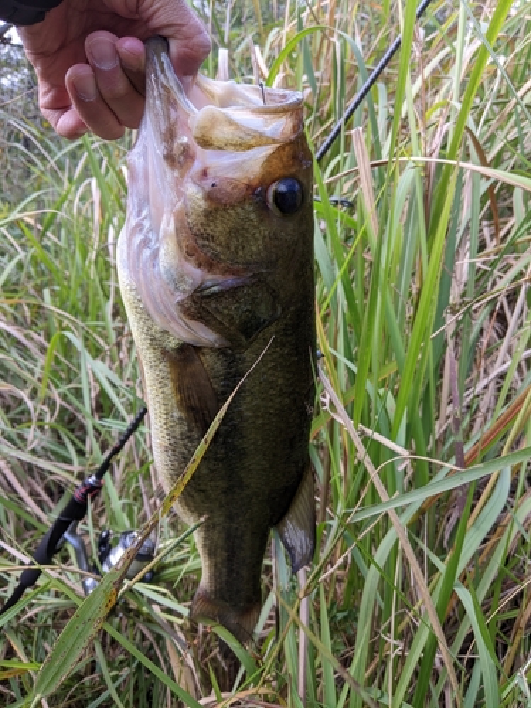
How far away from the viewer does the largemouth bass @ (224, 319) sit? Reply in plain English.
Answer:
Looking through the camera, the largemouth bass @ (224, 319) is about 710mm away.
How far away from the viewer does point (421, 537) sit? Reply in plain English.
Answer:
Looking through the camera, point (421, 537) is about 820mm away.
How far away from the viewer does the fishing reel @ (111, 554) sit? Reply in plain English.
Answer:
Looking through the camera, the fishing reel @ (111, 554) is about 856mm away.
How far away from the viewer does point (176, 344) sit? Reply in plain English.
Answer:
Looking through the camera, point (176, 344) is about 716mm away.
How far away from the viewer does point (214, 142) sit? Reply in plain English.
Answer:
Looking through the camera, point (214, 142) is about 671mm away.
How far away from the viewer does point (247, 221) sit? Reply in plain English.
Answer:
Looking through the camera, point (247, 221) is about 693mm away.
